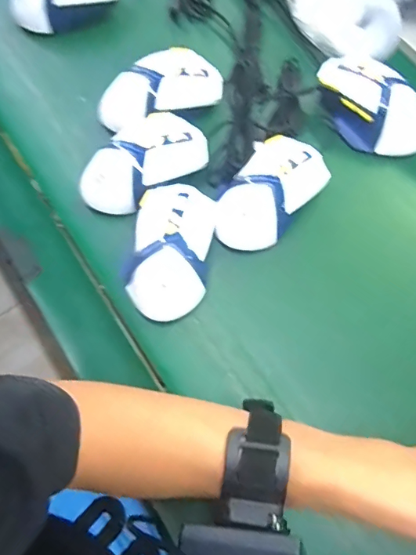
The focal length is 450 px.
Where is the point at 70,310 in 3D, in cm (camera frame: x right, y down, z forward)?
(-11.8, 2.9, 38.7)

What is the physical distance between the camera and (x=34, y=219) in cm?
43.5

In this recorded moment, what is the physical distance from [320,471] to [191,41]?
476 mm

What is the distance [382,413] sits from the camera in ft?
1.166

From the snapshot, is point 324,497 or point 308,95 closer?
point 324,497

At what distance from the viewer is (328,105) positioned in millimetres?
454

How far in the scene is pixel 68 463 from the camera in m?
0.237

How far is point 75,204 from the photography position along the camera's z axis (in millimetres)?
441

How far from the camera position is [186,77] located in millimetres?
450

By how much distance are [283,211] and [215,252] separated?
2.71 inches

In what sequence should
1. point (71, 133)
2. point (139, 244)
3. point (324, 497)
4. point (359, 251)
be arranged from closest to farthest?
point (324, 497)
point (139, 244)
point (359, 251)
point (71, 133)

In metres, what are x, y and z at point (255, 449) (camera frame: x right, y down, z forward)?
(0.027, 0.097, 0.247)

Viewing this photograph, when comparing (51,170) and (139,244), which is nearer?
(139,244)

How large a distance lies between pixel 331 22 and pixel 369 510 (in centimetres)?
47.4

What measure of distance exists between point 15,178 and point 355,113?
34.2 cm

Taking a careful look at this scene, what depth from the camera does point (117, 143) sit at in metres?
0.417

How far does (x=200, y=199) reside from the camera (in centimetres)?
41.0

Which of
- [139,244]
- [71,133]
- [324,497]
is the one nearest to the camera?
[324,497]

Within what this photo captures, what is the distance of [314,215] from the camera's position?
425 millimetres

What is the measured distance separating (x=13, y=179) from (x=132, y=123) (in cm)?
13.3

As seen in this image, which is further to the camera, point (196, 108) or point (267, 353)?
point (196, 108)

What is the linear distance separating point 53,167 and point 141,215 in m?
0.136

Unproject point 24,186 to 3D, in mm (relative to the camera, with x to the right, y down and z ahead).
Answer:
(-182, -90, 453)
